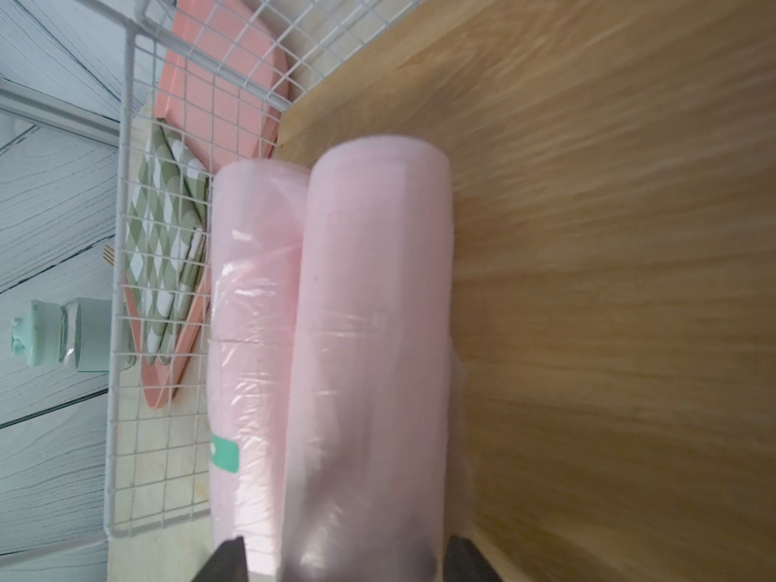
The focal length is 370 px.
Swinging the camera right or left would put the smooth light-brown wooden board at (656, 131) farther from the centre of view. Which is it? left
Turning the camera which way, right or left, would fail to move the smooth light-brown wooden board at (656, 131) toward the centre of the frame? left
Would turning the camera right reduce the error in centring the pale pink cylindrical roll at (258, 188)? no
